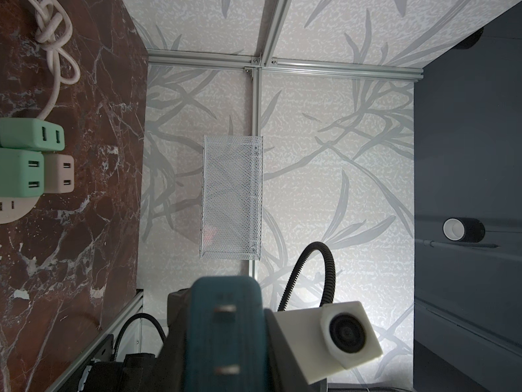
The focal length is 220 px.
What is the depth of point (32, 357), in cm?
30.3
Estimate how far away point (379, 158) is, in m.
0.790
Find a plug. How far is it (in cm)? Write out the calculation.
Position in the image: (225, 325)
Edges: (186, 333), (266, 333)
Size in pixels = 266 - 186 = 80 px
Actual size ≈ 2.7 cm
Depth = focal length × actual size / size in pixels = 220 × 2.7 / 80 = 7.4 cm
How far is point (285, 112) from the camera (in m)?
0.782
